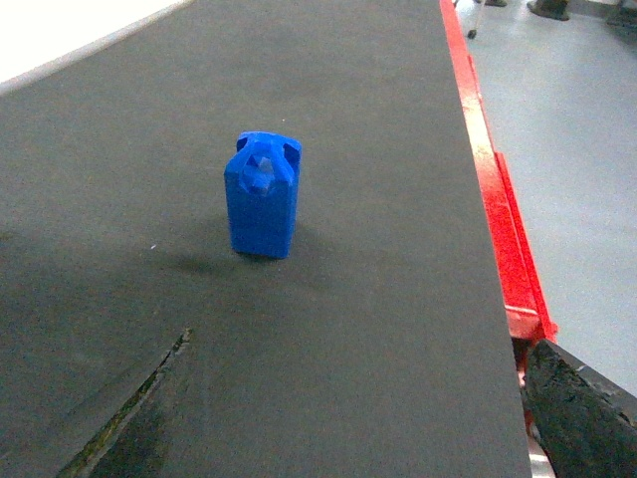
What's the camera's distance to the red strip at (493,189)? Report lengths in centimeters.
42.3 centimeters
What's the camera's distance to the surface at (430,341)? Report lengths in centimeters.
29.2 centimeters
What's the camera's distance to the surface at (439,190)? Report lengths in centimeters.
41.1 centimeters
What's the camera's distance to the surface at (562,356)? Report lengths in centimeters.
8.8 centimeters
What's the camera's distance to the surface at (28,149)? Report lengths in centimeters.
37.9 centimeters
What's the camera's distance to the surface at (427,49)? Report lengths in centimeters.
66.0 centimeters
